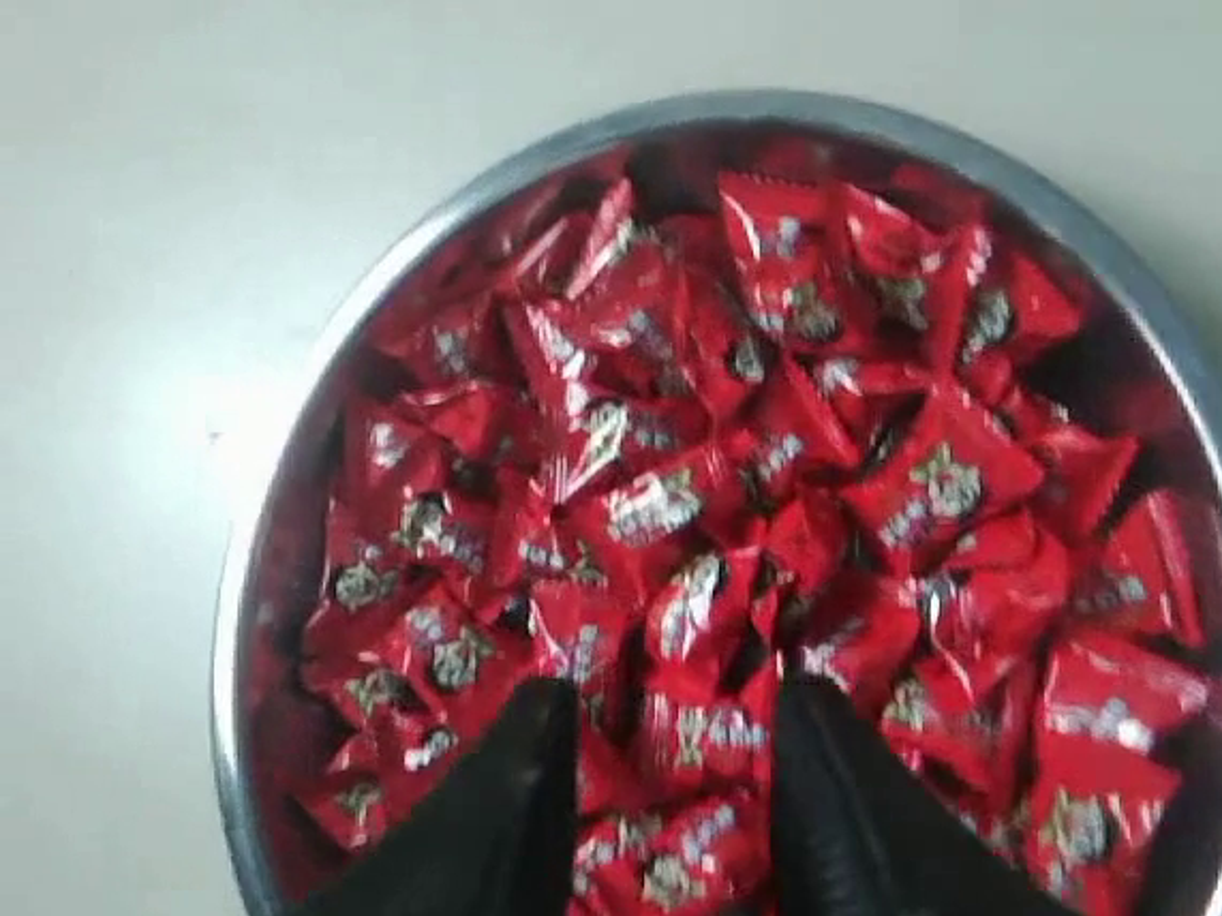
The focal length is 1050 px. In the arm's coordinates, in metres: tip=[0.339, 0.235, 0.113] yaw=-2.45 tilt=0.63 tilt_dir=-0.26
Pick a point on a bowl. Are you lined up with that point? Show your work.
Bowl: at (1139, 375)
Going straight down, the gripper lands at: (876, 691)
Offset right in the picture ≈ 0.054 m
Offset up in the picture ≈ 0.062 m
Picture right, in the arm's axes = (cos(yaw), sin(yaw)) = (cos(-2.45), sin(-2.45)) = (-0.770, -0.638)
Picture up, in the arm's axes = (-sin(yaw), cos(yaw)) = (0.638, -0.770)
Move = offset right × picture right + offset up × picture up = 0.054 × (-0.770, -0.638) + 0.062 × (0.638, -0.770) = (-0.002, -0.082) m
New position = tip + move = (0.339, 0.235) + (-0.002, -0.082) = (0.337, 0.153) m
Length of the move = √((-0.002)² + (-0.082)²) = 0.082 m
Lined up (within 0.02 m)? 0.082 ≥ 0.02, so no
